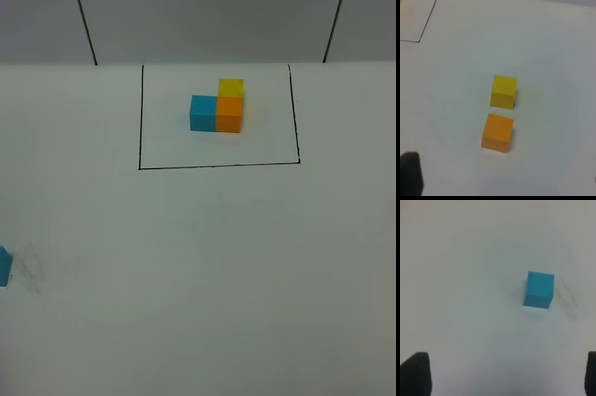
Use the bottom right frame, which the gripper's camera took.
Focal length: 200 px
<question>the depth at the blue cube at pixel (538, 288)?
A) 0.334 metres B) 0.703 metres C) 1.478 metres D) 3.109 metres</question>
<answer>A) 0.334 metres</answer>
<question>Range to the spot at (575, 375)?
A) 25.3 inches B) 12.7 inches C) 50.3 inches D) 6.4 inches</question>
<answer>B) 12.7 inches</answer>
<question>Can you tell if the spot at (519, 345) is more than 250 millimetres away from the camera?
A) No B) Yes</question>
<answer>B) Yes</answer>
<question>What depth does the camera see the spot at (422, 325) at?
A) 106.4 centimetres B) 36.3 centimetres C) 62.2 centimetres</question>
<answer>B) 36.3 centimetres</answer>
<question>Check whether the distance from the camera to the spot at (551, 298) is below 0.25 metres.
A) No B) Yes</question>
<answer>A) No</answer>
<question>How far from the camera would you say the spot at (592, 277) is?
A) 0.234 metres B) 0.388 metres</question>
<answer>B) 0.388 metres</answer>
